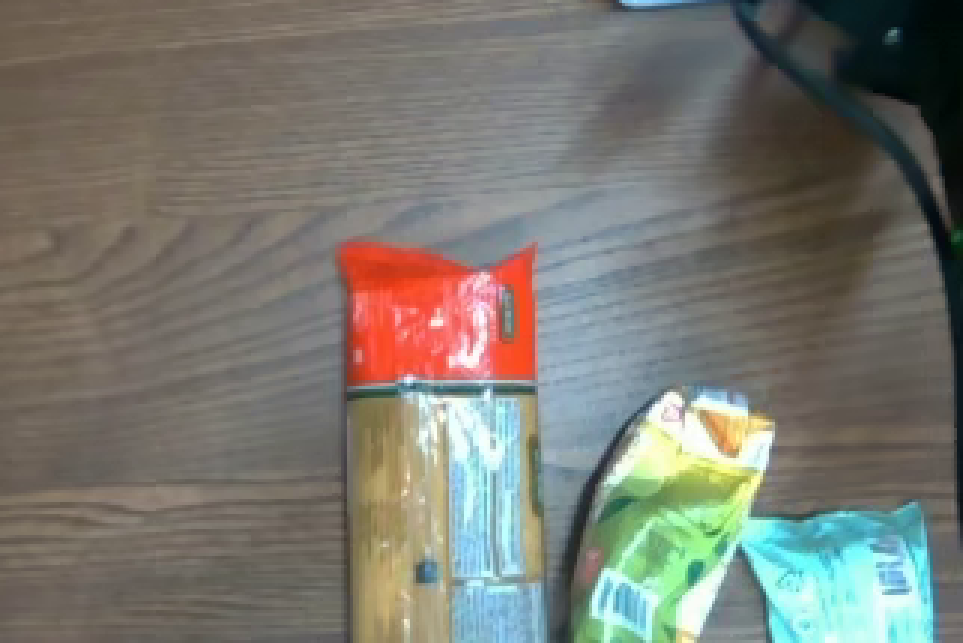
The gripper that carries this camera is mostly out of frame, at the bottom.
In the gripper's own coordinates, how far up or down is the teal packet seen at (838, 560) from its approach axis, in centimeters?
22.2 down
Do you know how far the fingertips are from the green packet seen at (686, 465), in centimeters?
33.0
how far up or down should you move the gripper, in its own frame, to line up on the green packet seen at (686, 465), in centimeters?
17.8 down
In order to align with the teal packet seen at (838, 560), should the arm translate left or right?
right
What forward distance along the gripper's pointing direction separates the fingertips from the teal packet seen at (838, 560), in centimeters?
25.0
